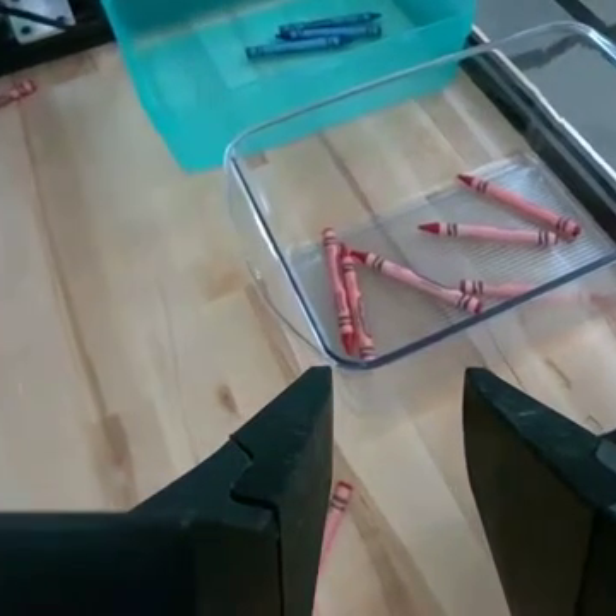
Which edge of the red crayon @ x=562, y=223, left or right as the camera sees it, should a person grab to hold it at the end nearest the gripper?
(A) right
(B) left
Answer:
(B)
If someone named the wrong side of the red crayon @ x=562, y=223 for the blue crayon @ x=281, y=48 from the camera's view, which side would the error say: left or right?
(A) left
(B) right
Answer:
(B)
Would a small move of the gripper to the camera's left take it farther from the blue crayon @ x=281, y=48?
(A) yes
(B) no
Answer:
(B)
